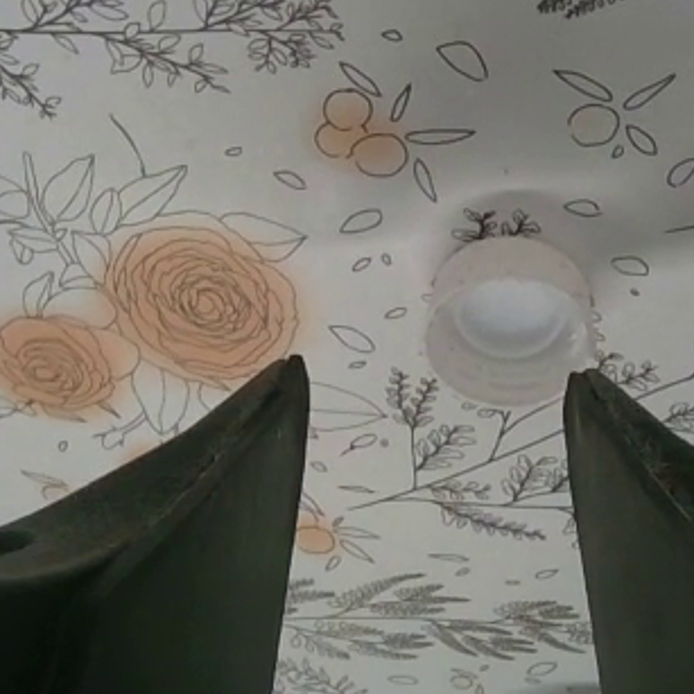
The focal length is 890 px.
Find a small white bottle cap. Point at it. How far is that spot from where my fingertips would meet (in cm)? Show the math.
Where the fingertips would meet: at (434, 384), depth ≈ 14.9 cm
Small white bottle cap: at (509, 331), depth ≈ 16.5 cm
Forward = object depth − fingertip depth = 16.5 − 14.9 = 1.6 cm
Right of the fingertips ≈ 1.4 cm
Down from the fingertips ≈ -0.8 cm
Distance = √(forward² + right² + down²) = √(1.6² + 1.4² + (-0.8)²) = 2.3 cm
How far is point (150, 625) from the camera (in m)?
0.070
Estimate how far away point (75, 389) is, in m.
0.196
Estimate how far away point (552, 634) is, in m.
0.230
